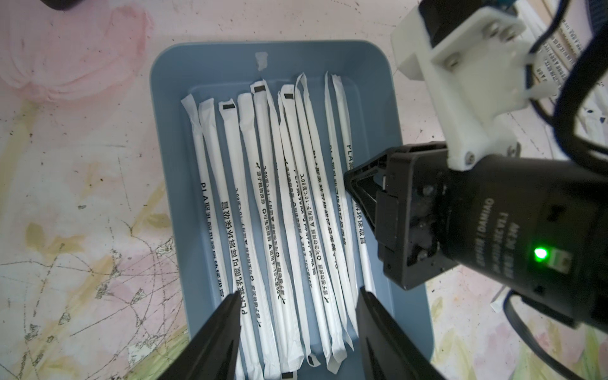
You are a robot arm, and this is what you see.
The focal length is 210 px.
Quick one: depth of the spot at 70,168 in centimeters? Digits only.
16.3
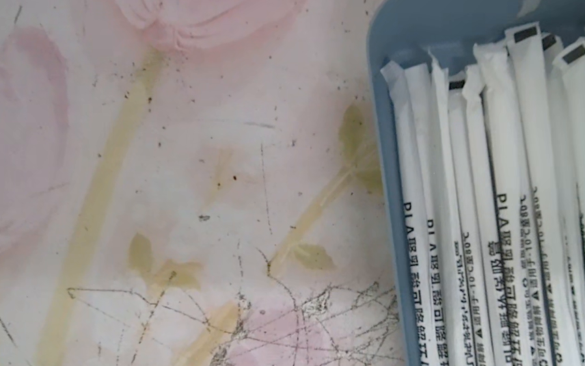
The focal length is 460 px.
Quick one: depth of the spot at 417,207 in centimeters? Digits only.
20.8
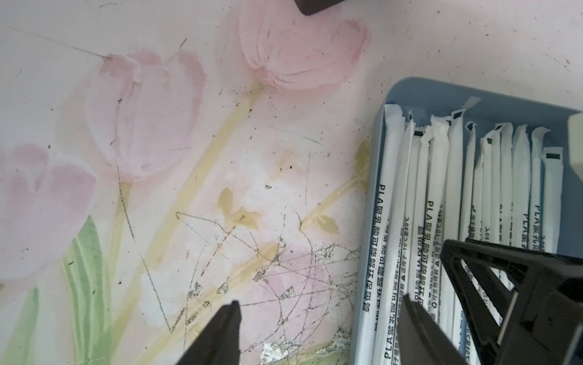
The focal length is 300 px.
Quick one: depth of the spot at 444,216 in centimeters? Digits only.
23.5
